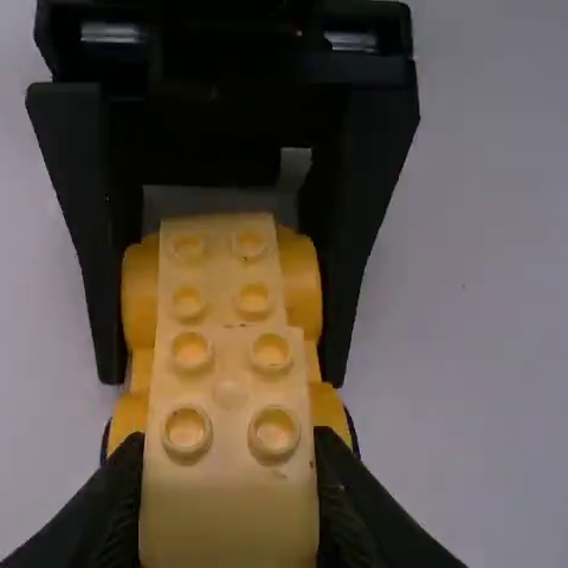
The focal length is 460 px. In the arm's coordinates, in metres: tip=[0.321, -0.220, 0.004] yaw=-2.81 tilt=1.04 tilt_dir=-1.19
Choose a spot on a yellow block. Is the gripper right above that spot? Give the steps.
Yellow block: pixel (231, 503)
Where the gripper would land: (231, 456)
Error right in the image ~ 0.001 m
Error up in the image ~ -0.010 m
Image right, in the arm's axes = (cos(yaw), sin(yaw)) = (cos(-2.81), sin(-2.81)) = (-0.946, -0.326)
Image up, in the arm's axes = (-sin(yaw), cos(yaw)) = (0.326, -0.946)
Move = error right * image right + error up * image up = 0.001 * (-0.946, -0.326) + (-0.010) * (0.326, -0.946) = (-0.004, 0.009) m
Goal = tip + move = (0.321, -0.220) + (-0.004, 0.009) = (0.317, -0.211) m
Distance to move = sqrt((-0.004)**2 + 0.009**2) = 0.010 m
Lined up (within 0.02 m)? 0.010 < 0.02, so yes
